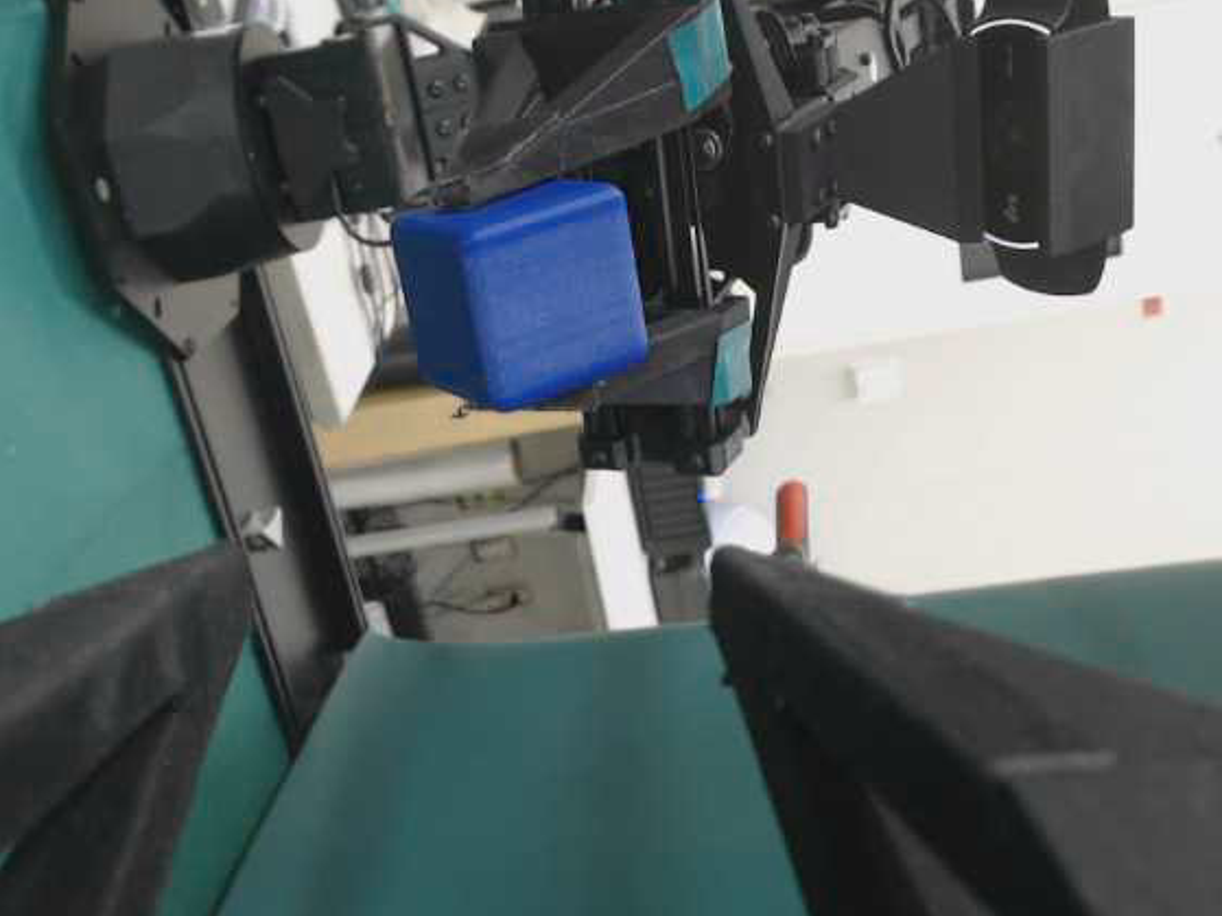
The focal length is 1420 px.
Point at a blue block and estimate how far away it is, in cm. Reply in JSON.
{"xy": [519, 285], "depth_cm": 28.4}
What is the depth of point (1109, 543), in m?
2.463
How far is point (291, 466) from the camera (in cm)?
87.4
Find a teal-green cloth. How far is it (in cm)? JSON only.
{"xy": [501, 818], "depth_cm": 75.4}
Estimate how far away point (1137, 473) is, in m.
2.415
